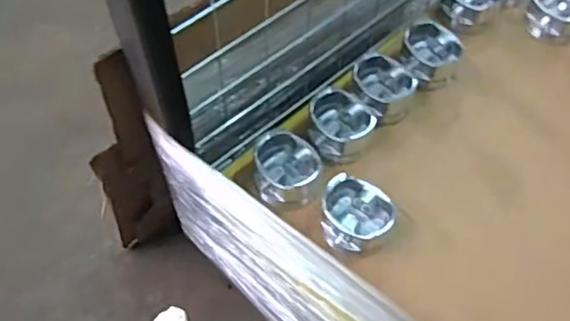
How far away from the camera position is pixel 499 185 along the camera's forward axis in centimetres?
68.4

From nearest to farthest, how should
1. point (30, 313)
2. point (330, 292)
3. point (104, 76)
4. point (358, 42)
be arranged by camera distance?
point (104, 76) < point (330, 292) < point (358, 42) < point (30, 313)

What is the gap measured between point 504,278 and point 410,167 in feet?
0.518

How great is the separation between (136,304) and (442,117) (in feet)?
1.675

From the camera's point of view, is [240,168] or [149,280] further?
[149,280]

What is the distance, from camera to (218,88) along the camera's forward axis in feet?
2.001

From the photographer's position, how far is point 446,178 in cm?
68.5

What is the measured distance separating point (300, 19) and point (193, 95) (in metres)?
0.145

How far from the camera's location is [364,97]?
2.307 feet

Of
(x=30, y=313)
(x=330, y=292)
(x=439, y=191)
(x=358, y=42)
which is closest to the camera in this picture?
(x=330, y=292)

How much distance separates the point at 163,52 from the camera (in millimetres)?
466

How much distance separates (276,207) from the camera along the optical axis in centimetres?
66.6

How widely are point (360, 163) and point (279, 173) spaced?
0.106m

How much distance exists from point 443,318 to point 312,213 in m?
0.175

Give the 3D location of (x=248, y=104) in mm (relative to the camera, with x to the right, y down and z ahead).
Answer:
(-41, -63, 673)

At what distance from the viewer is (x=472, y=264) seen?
24.99 inches

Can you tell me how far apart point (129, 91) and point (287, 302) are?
0.271 meters

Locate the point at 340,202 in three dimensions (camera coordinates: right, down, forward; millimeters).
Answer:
(60, 45, 640)

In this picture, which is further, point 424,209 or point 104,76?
point 424,209

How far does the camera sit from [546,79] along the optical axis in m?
0.773

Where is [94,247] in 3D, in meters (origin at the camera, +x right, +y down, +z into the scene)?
(-0.288, 0.132, 0.902)

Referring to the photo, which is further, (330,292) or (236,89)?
(236,89)

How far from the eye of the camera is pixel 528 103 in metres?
0.751
